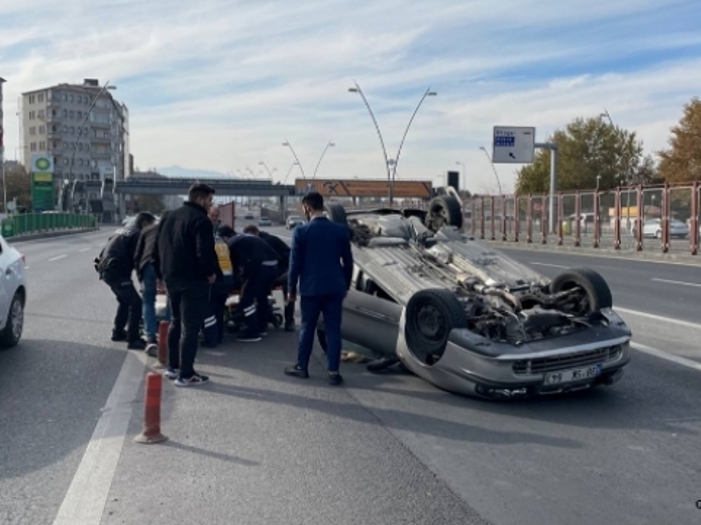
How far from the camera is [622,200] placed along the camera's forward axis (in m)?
30.6

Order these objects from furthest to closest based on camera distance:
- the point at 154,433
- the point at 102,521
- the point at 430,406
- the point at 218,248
1. the point at 218,248
2. the point at 430,406
3. the point at 154,433
4. the point at 102,521

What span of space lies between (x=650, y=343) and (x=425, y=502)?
6.05 meters

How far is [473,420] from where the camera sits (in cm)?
646

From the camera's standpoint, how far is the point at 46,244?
129 ft

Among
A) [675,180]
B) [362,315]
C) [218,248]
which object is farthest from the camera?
[675,180]

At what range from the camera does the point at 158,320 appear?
9.83 metres

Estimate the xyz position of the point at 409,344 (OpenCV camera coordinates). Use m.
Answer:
(0.50, 0.70, 7.30)

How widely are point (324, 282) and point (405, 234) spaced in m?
2.13

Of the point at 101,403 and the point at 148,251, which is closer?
the point at 101,403

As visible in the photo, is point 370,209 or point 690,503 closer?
point 690,503

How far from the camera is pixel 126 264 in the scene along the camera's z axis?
9373 millimetres

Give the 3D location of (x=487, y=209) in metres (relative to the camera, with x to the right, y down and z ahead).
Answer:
(6.94, -2.71, 43.89)

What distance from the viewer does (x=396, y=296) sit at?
7796 millimetres

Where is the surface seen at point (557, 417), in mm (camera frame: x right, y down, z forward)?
(1573, 1184, 6564)

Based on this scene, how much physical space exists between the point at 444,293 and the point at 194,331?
2152mm

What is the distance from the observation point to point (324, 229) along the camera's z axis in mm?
7628

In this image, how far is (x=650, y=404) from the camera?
697 centimetres

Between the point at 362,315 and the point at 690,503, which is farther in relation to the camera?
the point at 362,315

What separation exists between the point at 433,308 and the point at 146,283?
3539 mm

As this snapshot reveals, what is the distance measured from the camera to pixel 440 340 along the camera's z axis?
22.9 feet

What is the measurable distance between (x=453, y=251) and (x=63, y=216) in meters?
54.8

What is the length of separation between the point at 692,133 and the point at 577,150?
10.6 m
